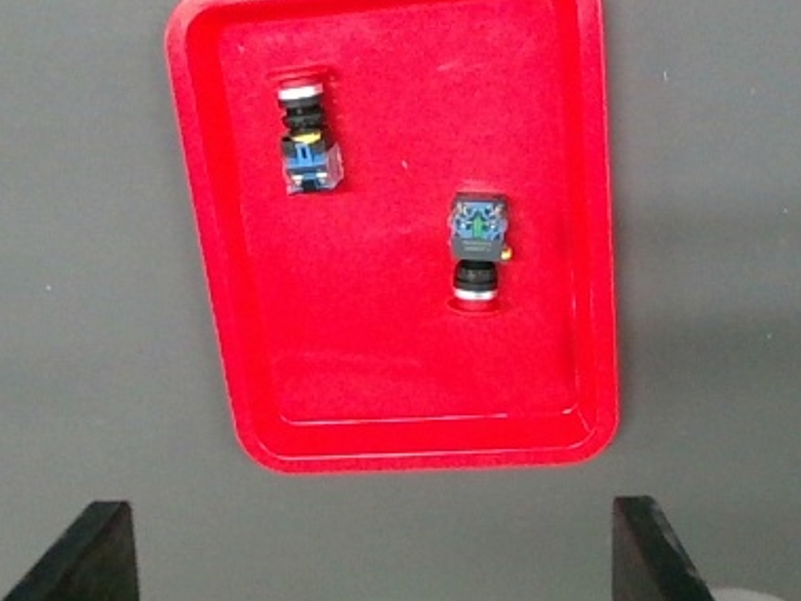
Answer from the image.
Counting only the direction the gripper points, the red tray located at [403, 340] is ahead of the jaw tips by 40 cm.
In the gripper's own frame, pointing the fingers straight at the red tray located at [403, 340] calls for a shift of 1 cm to the left and 4 cm down.
